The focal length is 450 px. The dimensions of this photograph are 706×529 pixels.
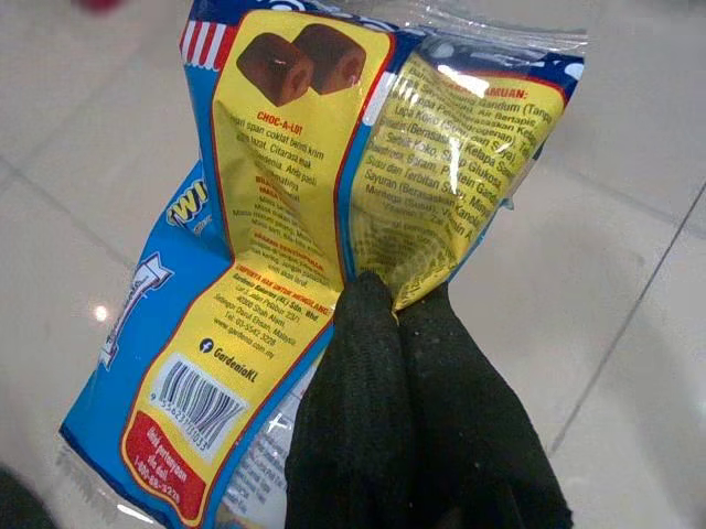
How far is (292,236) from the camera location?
4.31 inches

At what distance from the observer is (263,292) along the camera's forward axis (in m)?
0.119

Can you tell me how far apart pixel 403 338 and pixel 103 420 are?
9.6 cm

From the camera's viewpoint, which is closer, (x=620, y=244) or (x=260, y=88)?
(x=260, y=88)

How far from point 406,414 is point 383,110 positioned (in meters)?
0.053

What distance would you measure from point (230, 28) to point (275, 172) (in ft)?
0.102

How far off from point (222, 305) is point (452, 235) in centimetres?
6.8

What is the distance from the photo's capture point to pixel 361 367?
66 mm

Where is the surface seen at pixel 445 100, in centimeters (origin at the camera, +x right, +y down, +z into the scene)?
(1.6, -3.0, 8.1)

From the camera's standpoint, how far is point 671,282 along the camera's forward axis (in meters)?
0.630

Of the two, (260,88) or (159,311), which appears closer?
(260,88)

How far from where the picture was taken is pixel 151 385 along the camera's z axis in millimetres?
119

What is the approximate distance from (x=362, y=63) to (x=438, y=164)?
2.5 cm

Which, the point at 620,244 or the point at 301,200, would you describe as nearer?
the point at 301,200

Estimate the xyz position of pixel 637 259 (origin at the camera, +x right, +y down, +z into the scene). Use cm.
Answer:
(41.8, -1.3, 66.4)

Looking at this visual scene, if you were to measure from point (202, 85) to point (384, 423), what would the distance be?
0.081m

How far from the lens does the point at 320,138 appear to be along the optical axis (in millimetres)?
88

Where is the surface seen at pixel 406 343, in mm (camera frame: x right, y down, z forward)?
(8, 12, 73)

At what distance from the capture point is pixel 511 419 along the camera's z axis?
61mm

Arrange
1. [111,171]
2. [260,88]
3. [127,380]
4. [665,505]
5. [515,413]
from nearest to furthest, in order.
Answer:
1. [515,413]
2. [260,88]
3. [127,380]
4. [665,505]
5. [111,171]

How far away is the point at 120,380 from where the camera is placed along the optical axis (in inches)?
4.79

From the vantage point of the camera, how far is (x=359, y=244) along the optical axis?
9.5cm

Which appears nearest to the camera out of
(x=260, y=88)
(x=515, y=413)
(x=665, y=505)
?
(x=515, y=413)
